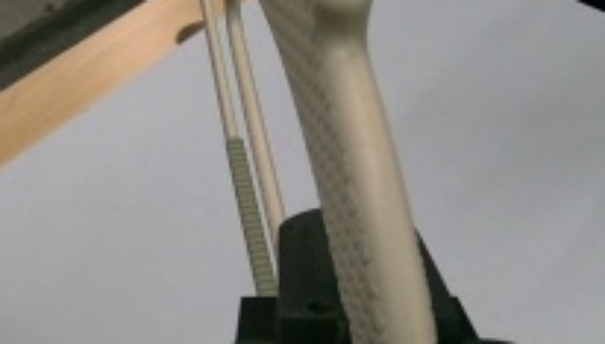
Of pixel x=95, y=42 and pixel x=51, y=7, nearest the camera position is pixel x=95, y=42.
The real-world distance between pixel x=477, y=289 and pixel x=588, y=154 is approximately 6.3 in.
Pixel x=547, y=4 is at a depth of 24.4 in.
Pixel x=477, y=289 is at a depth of 16.4 in.
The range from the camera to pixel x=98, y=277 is 16.4 in.
